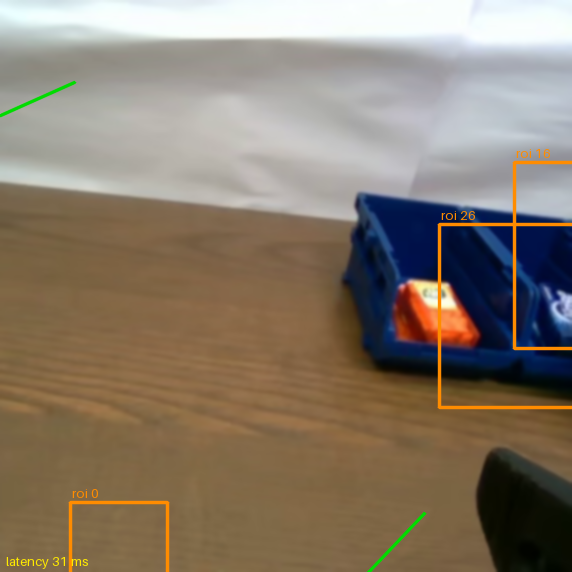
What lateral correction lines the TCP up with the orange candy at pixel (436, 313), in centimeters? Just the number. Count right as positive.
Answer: 14
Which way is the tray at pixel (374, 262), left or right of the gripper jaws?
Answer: right
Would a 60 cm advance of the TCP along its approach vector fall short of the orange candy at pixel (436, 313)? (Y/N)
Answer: N
